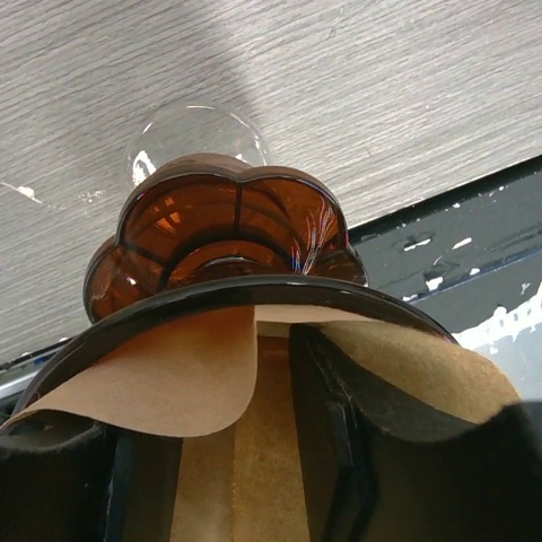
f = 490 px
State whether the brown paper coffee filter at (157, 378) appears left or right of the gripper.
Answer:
left
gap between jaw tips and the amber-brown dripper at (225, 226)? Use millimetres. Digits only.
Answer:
33
